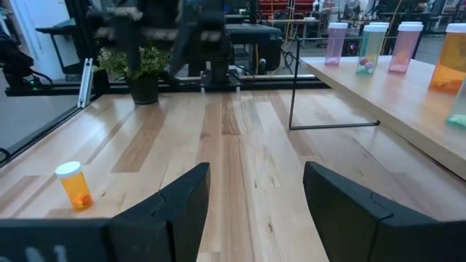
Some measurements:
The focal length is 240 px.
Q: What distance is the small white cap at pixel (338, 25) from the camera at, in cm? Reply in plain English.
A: Maybe 35.7 cm.
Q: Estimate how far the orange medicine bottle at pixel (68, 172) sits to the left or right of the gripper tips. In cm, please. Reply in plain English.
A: Probably 20.7 cm to the left.
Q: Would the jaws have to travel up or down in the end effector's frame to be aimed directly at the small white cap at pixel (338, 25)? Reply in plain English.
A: In the gripper's own frame, pointing straight at the small white cap at pixel (338, 25) requires the gripper to move up.
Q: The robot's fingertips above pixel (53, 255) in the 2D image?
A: Yes.
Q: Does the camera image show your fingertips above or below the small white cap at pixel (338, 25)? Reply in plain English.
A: In the camera image, the fingertips are below the small white cap at pixel (338, 25).
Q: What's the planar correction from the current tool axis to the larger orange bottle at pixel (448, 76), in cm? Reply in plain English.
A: Adjust 21.8 cm to the right and 2.3 cm up.
